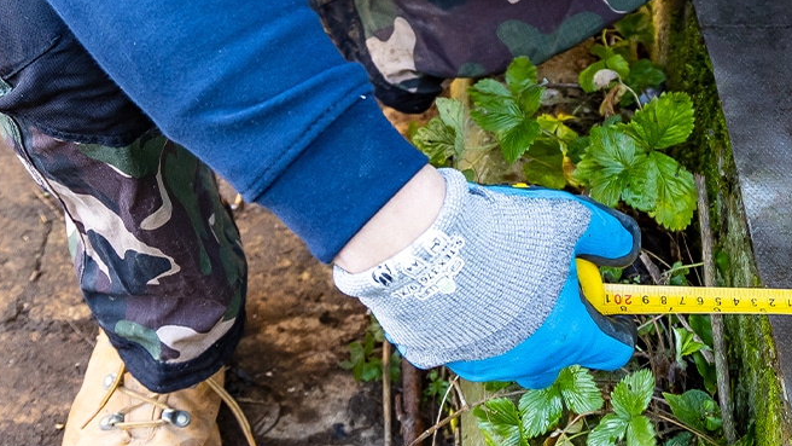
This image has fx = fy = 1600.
Camera distance of the blue and grey work glove at <501, 285>? [centimeters] -> 86.3 centimeters.
ok so the camouflage cargo trousers at <366, 3> and the jacket cuff at <342, 178>, which one is further away from the camera in this shot -> The camouflage cargo trousers.
What's the minimum gripper opening that fits around the blue and grey work glove at <501, 285>? [centimeters] -> 10.6 centimeters.
Could you tell me how long the jacket cuff at <342, 178> is in the real world? [centimeters] -> 7.4 centimeters.
